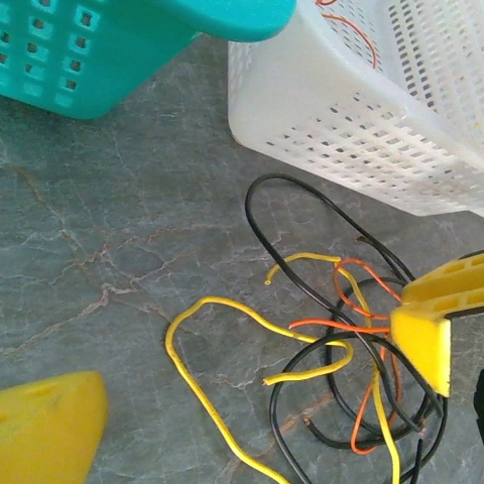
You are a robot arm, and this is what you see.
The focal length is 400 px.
> Moving the white basket located at (433, 131) the least distance sideways to touch a side border, which border, left or right, would it touch?
Right.
> To set a cup down as far from the white basket located at (433, 131) as possible, which side of the image should it go on, right or left?
Left.
